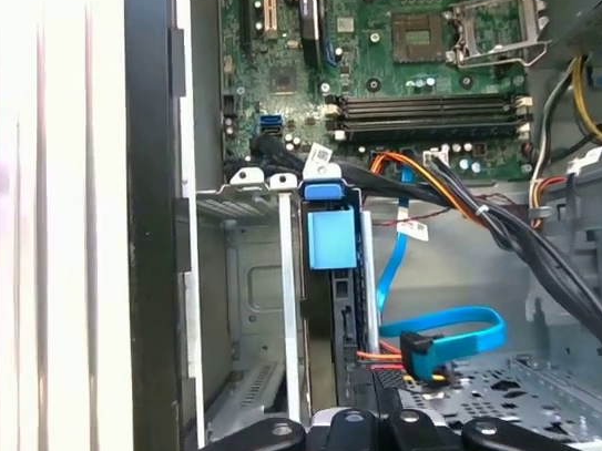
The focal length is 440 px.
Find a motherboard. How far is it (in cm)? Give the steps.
Position in the image: (364, 52)
Opposite edges: (223, 64), (527, 64)
Size in pixels = 527 - 223 = 304 px
Physical size ~ 24.3 cm
Depth = focal length * physical size / size in pixels = 440 * 24.3 / 304 = 35.2 cm
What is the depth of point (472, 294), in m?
0.359
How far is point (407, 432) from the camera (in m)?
0.113
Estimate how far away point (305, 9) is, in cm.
28.1
